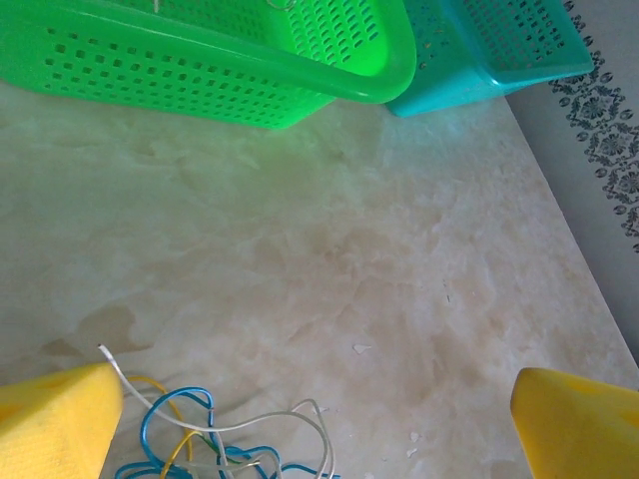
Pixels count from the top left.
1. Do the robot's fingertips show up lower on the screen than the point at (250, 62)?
Yes.
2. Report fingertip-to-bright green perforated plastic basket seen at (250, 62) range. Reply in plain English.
Approximately 5.3 inches.
